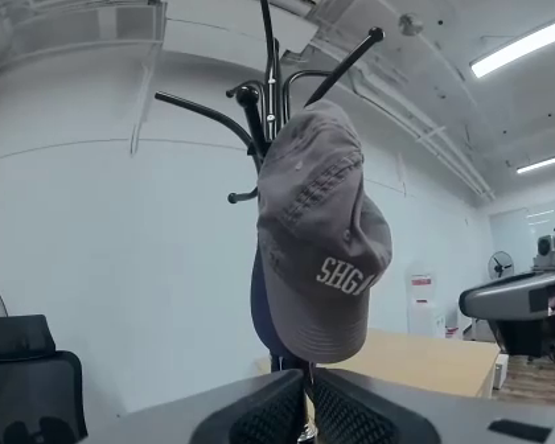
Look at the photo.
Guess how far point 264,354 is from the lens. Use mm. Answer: 1030 mm
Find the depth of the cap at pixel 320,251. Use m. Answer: 0.136 m
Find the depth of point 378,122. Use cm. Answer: 237.7 cm
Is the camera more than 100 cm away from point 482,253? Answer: yes
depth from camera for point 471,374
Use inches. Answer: 16.2 in
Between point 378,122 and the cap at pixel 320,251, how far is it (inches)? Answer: 114.7 in
